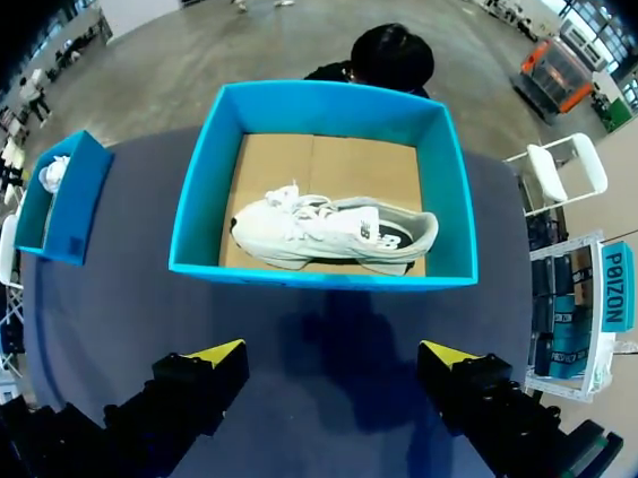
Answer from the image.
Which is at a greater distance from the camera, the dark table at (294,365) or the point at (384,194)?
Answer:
point at (384,194)
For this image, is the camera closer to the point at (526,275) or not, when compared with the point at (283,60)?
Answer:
yes
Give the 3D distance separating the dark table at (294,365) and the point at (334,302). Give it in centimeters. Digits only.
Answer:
12.2
